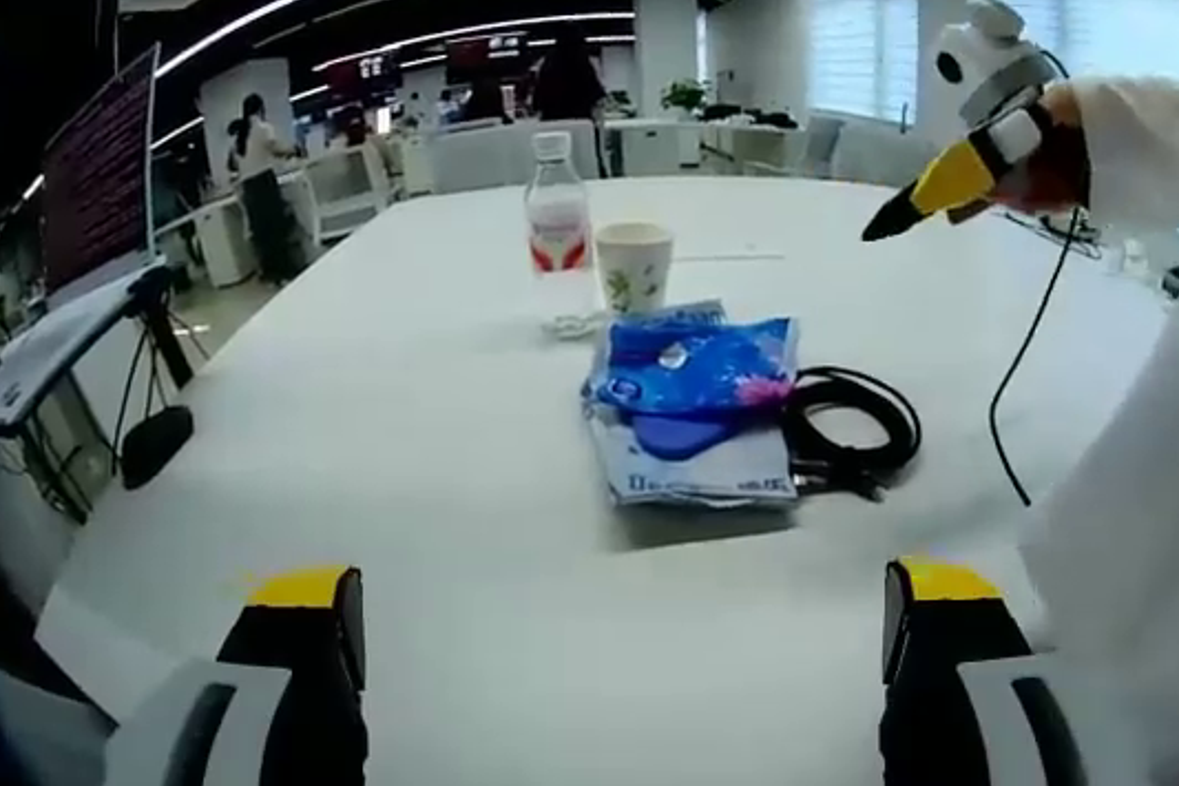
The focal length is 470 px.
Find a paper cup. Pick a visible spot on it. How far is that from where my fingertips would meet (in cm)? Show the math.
Where the fingertips would meet: at (614, 545), depth ~ 12.4 cm
Paper cup: at (633, 249), depth ~ 38.6 cm
Forward = object depth - fingertip depth = 38.6 - 12.4 = 26.2 cm
Right of the fingertips ~ 1.1 cm
Down from the fingertips ~ -14.8 cm
Distance = sqrt(forward**2 + right**2 + down**2) = sqrt(26.2**2 + 1.1**2 + (-14.8)**2) = 30.1 cm
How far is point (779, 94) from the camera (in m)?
4.29
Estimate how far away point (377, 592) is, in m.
0.20
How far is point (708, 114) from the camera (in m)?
3.33
